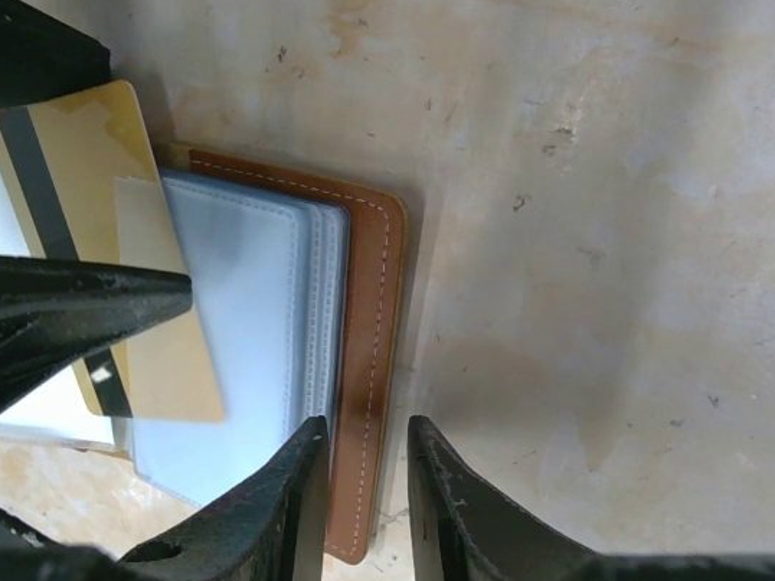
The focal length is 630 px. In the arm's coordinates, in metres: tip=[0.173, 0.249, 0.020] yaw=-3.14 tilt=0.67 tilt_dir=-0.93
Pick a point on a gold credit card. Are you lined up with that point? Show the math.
Gold credit card: at (68, 143)
Spot straight below the gripper: (375, 420)
Gap right in the image ≈ -0.076 m
Gap up in the image ≈ 0.063 m
Image right, in the arm's axes = (cos(yaw), sin(yaw)) = (cos(-3.14), sin(-3.14)) = (-1.000, -0.002)
Image up, in the arm's axes = (-sin(yaw), cos(yaw)) = (0.002, -1.000)
Move = gap right · image right + gap up · image up = -0.076 · (-1.000, -0.002) + 0.063 · (0.002, -1.000) = (0.076, -0.063) m
Target = tip + move = (0.173, 0.249) + (0.076, -0.063) = (0.249, 0.186) m
Distance to move = √(0.076² + (-0.063)²) = 0.099 m
Lined up (within 0.02 m)? 0.099 ≥ 0.02, so no
